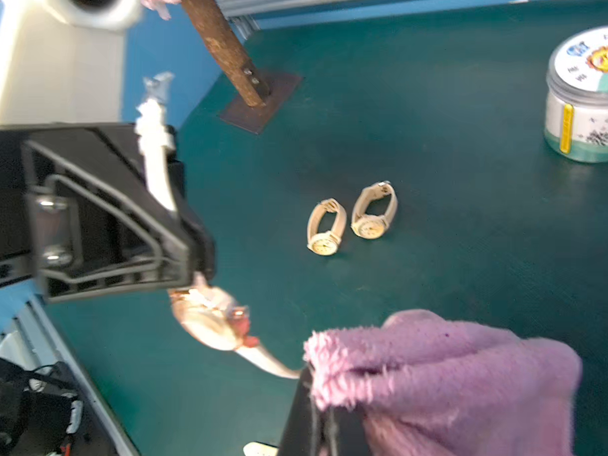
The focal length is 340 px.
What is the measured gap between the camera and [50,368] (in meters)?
0.527

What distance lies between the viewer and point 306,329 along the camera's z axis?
386 mm

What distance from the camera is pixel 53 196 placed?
13.2 centimetres

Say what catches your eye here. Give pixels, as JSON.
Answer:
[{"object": "cloth", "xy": [458, 384]}]

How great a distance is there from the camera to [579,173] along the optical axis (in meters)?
0.328

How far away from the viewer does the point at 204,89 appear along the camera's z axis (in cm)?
79.6

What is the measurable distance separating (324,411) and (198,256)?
0.210ft

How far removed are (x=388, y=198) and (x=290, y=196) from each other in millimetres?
152

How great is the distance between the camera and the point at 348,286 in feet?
1.271

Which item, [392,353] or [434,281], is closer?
[392,353]

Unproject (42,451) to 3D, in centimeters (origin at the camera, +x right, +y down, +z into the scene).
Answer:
(-30.7, 24.4, 42.8)

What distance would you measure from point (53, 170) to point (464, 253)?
34.2 centimetres

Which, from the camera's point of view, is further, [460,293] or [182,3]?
[182,3]

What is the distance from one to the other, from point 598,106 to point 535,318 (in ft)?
0.589

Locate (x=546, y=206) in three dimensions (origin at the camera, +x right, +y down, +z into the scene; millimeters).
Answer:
(245, -21, 330)

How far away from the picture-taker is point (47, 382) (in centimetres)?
45.1

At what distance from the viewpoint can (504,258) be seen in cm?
32.6

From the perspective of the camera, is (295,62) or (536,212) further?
(295,62)
